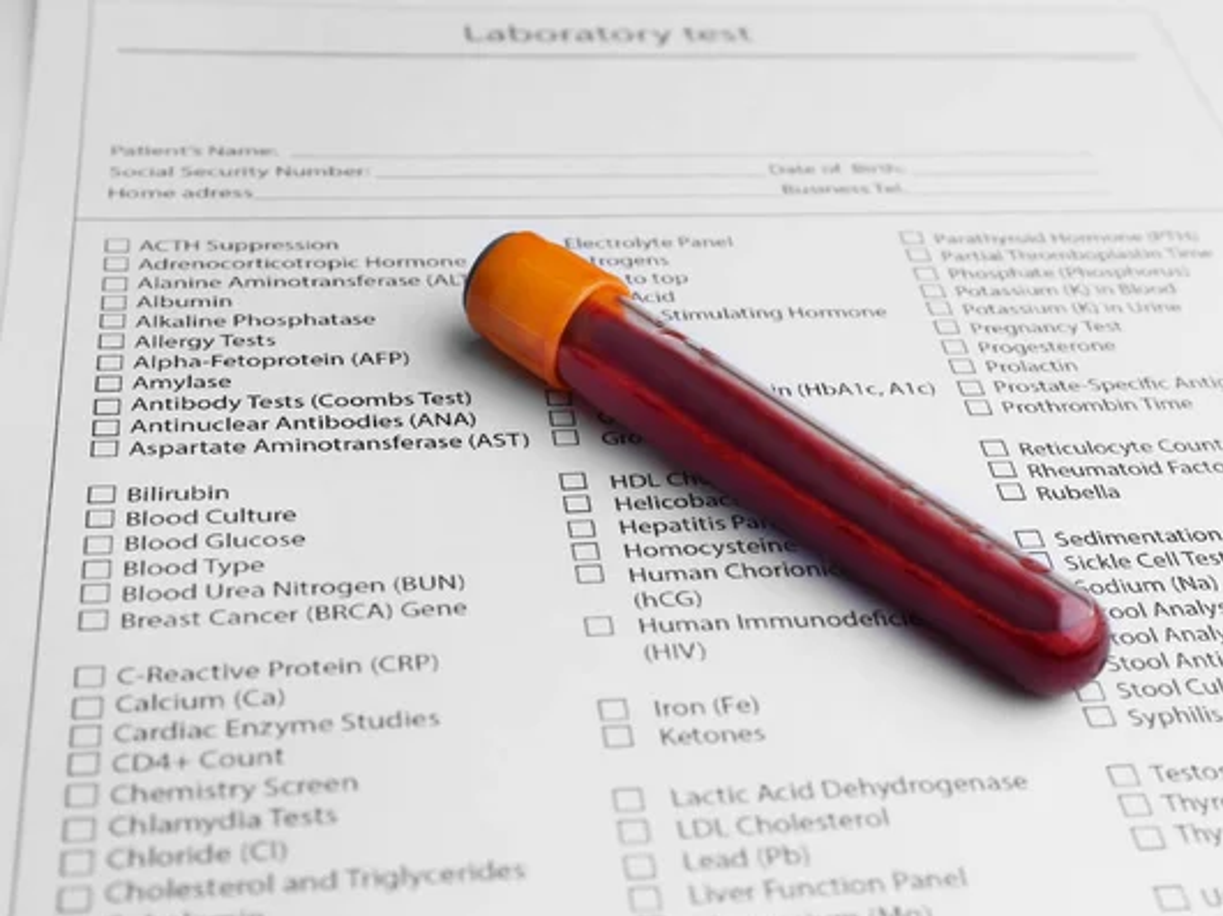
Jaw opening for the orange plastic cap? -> 0.7 inches.
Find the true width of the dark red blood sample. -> 0.5 inches.
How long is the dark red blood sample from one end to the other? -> 3.2 inches.
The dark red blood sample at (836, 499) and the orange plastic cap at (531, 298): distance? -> 2.1 inches.
